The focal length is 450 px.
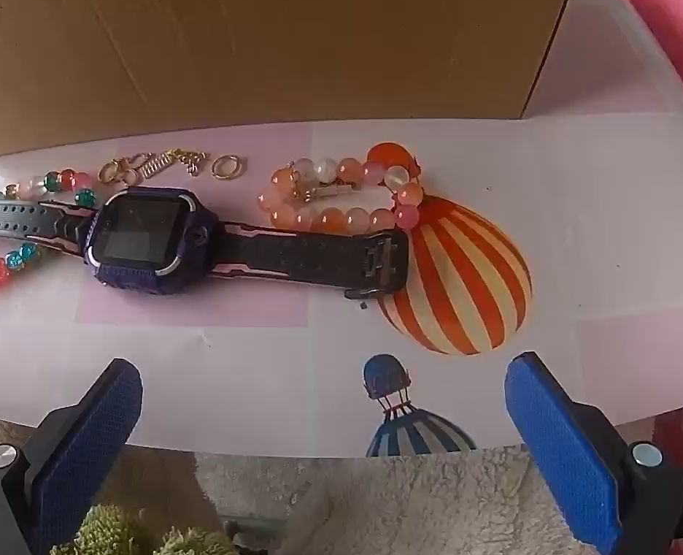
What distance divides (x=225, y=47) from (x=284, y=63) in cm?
2.5

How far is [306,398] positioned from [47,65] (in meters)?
0.178

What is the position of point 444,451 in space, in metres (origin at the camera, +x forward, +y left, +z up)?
(0.141, -0.035, -0.059)

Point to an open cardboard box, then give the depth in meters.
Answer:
(252, 2), 0.140 meters

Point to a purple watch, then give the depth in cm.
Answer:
(146, 238), 15.7 cm

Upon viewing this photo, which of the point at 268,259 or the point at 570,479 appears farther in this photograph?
the point at 268,259

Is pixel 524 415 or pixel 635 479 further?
pixel 524 415

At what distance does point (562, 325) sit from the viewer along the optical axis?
0.155 metres

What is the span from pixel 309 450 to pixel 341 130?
5.31 inches

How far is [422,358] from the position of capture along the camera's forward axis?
6.02 inches

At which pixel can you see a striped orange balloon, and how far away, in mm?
(461, 281), 164 mm

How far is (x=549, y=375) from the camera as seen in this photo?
97 millimetres

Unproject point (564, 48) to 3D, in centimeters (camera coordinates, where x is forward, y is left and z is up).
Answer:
(21.3, -13.2, 12.9)

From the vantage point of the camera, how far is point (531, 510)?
0.161 meters

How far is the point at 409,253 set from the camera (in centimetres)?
16.9

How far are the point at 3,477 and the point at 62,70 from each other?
173 mm

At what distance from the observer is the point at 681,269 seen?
0.528 ft

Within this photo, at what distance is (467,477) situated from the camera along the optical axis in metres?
0.174

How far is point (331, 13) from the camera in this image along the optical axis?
0.148m

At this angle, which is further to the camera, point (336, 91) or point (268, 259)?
point (336, 91)

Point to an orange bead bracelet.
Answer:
(345,198)
